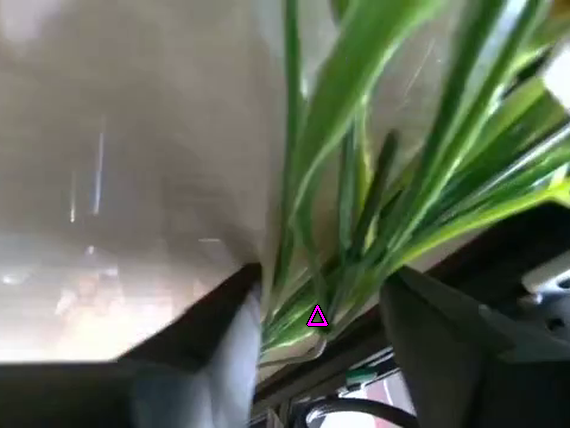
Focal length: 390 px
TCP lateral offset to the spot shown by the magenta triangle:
0.002 m left.
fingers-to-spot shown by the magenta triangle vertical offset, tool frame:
0.010 m down.
